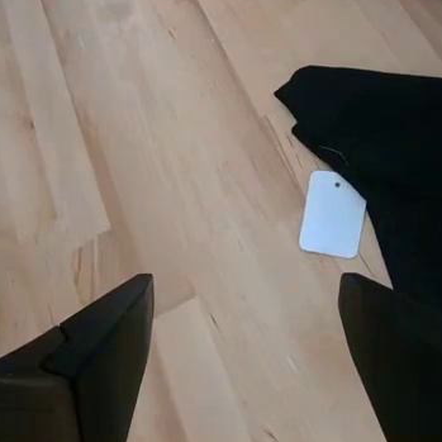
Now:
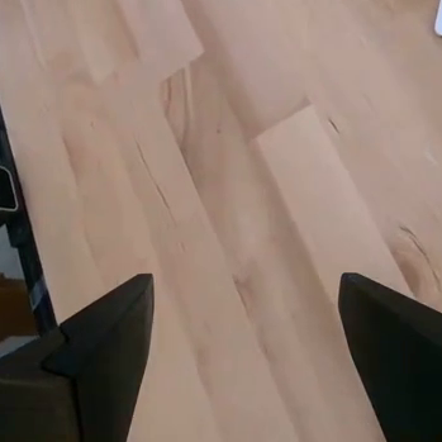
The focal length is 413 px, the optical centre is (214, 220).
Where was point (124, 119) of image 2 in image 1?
[40, 282]
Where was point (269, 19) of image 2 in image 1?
[165, 207]
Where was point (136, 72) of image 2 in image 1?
[52, 237]
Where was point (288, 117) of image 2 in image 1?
[177, 305]
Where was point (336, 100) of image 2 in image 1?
[217, 296]
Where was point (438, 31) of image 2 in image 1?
[302, 245]
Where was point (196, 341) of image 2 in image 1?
out of view
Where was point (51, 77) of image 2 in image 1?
out of view
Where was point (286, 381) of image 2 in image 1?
out of view
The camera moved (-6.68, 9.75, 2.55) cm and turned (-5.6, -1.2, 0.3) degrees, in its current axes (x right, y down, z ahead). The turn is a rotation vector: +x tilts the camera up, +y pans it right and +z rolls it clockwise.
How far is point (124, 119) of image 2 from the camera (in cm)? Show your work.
Match in image 1: (40, 282)
Lens distortion: small
With the camera's turn undone = (40, 282) rotated by (5.6, 1.2, -0.3) degrees = (52, 242)
Parallax in y = 242 − 119 = 123 px
Pixels from centre = 242 − 220 = 22 px
Depth = (focal length × move down − pixels from centre × move ahead) / parallax = (413 × 9.75 − 22 × 2.55) / 123 = (4026.75 − 56.1) / 123 = 3970.65 / 123 = 32.3 cm
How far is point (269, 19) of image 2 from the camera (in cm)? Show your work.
Match in image 1: (165, 207)
Lens distortion: small
With the camera's turn undone = (165, 207) rotated by (5.6, 1.2, -0.3) degrees = (173, 167)
Parallax in y = 167 − 19 = 148 px
Pixels from centre = 167 − 220 = -53 px
Depth = (focal length × move down − pixels from centre × move ahead) / parallax = (413 × 9.75 − (-53) × 2.55) / 148 = (4026.75 − (-135.15)) / 148 = 4161.9 / 148 = 28.1 cm
